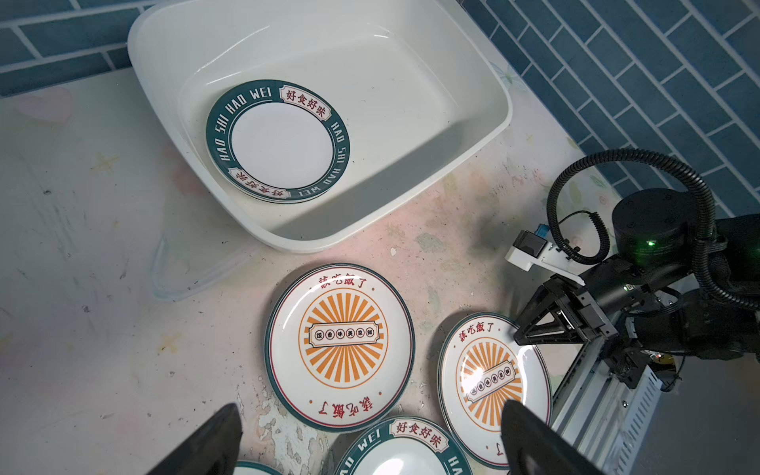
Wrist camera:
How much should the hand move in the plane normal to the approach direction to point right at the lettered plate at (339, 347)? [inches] Go 1.6in left and 6.1in down.
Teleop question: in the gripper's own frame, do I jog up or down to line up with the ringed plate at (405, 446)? Move the gripper down.
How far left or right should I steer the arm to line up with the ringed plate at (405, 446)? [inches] 1.5in right, approximately.
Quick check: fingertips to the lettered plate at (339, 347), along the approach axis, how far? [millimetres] Approx. 179mm.
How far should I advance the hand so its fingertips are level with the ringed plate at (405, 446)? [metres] Around 0.119m forward.
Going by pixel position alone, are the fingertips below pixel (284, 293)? Yes.
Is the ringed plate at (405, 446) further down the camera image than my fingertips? Yes.
